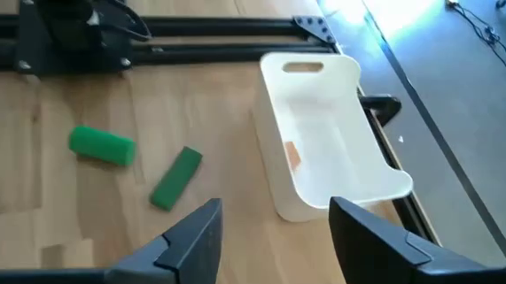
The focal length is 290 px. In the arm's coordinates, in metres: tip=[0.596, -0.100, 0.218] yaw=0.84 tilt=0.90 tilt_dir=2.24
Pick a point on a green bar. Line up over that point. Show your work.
Green bar: pixel (176, 178)
Going straight down, the gripper lands at: (216, 281)
Offset right in the picture ≈ -0.053 m
Offset up in the picture ≈ 0.103 m
Picture right, in the arm's axes = (cos(yaw), sin(yaw)) = (cos(0.84), sin(0.84)) = (0.667, 0.745)
Picture up, in the arm's axes = (-sin(yaw), cos(yaw)) = (-0.745, 0.667)
Move = offset right × picture right + offset up × picture up = -0.053 × (0.667, 0.745) + 0.103 × (-0.745, 0.667) = (-0.112, 0.029) m
Target = tip + move = (0.596, -0.100) + (-0.112, 0.029) = (0.484, -0.071) m
Distance to move = √((-0.112)² + 0.029²) = 0.116 m
Lined up already (within 0.02 m)? 0.116 ≥ 0.02, so no
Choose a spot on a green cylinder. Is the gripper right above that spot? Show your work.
Green cylinder: pixel (103, 145)
Going straight down, the gripper lands at: (216, 281)
Offset right in the picture ≈ -0.133 m
Offset up in the picture ≈ 0.126 m
Picture right, in the arm's axes = (cos(yaw), sin(yaw)) = (cos(0.84), sin(0.84)) = (0.667, 0.745)
Picture up, in the arm's axes = (-sin(yaw), cos(yaw)) = (-0.745, 0.667)
Move = offset right × picture right + offset up × picture up = -0.133 × (0.667, 0.745) + 0.126 × (-0.745, 0.667) = (-0.183, -0.015) m
Target = tip + move = (0.596, -0.100) + (-0.183, -0.015) = (0.413, -0.115) m
Distance to move = √((-0.183)² + (-0.015)²) = 0.184 m
Lined up (within 0.02 m)? 0.184 ≥ 0.02, so no
